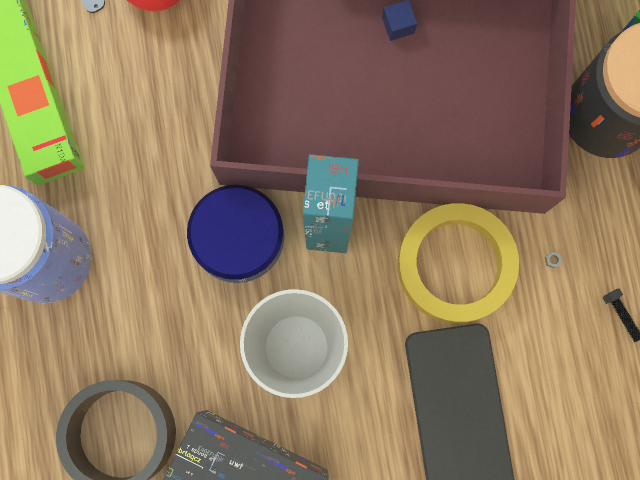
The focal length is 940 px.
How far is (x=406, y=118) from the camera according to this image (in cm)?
87.0

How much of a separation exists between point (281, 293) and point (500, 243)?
0.681ft

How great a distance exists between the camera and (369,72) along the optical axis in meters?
0.877

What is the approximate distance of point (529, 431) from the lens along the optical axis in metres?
0.829

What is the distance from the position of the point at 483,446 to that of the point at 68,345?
0.379m

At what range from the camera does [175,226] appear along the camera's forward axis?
0.858 meters

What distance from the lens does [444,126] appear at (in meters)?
0.869

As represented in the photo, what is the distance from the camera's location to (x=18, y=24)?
33.35 inches

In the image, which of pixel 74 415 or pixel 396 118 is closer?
pixel 74 415

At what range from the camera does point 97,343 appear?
2.762 ft

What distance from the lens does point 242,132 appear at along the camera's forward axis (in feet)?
2.850

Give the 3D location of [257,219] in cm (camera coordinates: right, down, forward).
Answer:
(-5.5, -1.8, 82.3)

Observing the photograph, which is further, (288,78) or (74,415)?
(288,78)

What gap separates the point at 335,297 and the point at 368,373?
0.243ft

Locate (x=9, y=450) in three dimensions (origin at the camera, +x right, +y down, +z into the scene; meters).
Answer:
(-0.274, 0.186, 0.827)

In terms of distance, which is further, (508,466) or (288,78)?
(288,78)

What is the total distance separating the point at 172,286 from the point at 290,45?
0.251 meters
